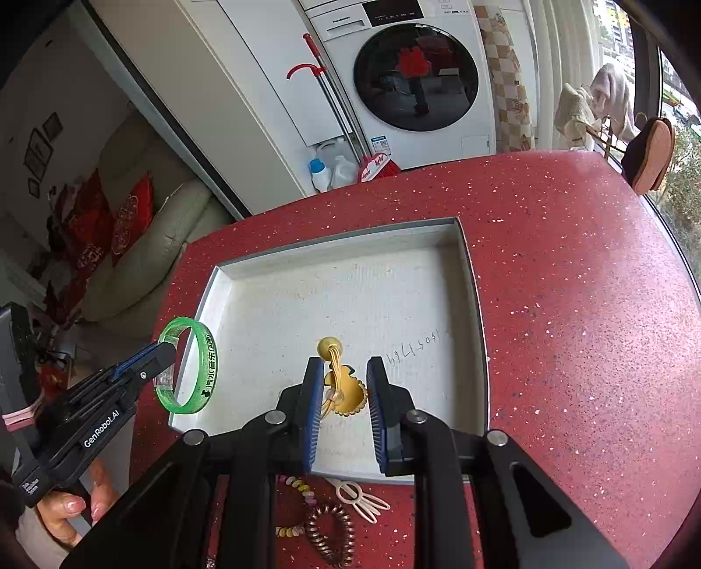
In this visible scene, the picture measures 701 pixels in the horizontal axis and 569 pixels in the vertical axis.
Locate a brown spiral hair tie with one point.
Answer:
(333, 534)

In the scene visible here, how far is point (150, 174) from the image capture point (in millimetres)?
1032

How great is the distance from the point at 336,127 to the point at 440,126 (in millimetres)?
455

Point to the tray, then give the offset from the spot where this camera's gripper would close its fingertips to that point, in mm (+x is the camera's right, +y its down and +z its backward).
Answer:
[475, 307], offset (95, -31, -49)

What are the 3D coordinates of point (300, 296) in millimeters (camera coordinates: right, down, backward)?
(-45, -3, -282)

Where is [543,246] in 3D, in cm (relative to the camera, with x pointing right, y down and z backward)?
(19.6, -5.2, -20.6)

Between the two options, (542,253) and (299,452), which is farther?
(542,253)

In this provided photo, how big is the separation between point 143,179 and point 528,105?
1.908m

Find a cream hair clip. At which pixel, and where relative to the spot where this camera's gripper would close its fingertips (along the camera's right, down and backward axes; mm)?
(359,499), offset (11, 112, -31)

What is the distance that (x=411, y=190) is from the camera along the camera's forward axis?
31.1cm

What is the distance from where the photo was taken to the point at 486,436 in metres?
0.062

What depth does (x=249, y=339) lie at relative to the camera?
28.1cm

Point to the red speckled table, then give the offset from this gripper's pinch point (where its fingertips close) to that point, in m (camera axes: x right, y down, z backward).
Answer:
[569,307], offset (0.194, -0.030, -0.042)

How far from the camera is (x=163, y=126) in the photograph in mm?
667

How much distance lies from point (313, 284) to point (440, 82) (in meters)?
1.034

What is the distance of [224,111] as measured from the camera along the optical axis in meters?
0.657

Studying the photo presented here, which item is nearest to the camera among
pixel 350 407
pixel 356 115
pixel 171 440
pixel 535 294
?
pixel 350 407

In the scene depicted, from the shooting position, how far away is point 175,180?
1.025m

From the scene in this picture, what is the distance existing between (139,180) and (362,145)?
1.190 meters

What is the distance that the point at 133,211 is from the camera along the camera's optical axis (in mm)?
977

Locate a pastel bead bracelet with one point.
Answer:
(302,488)

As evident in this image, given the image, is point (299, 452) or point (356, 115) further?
point (356, 115)
